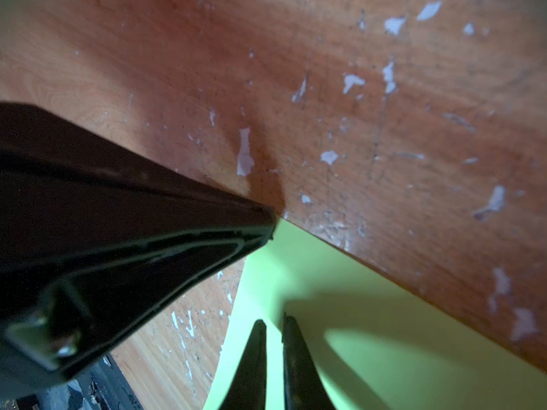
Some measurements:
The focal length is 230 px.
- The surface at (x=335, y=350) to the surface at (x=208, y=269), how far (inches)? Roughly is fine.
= 2
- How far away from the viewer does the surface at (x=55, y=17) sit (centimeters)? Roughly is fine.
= 18
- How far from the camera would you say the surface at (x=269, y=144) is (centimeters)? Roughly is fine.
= 9
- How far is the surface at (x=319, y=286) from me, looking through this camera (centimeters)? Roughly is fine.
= 9
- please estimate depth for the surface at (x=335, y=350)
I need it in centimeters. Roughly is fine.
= 9
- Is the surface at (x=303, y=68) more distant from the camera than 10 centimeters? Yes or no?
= no
